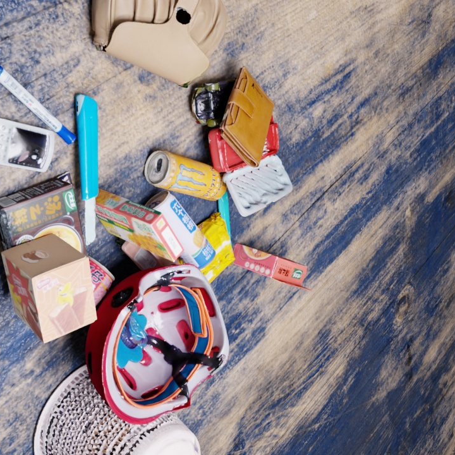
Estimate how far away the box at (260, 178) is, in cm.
101.3
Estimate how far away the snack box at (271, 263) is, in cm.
112.1
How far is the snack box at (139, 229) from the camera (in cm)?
82.4
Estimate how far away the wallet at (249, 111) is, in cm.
94.6
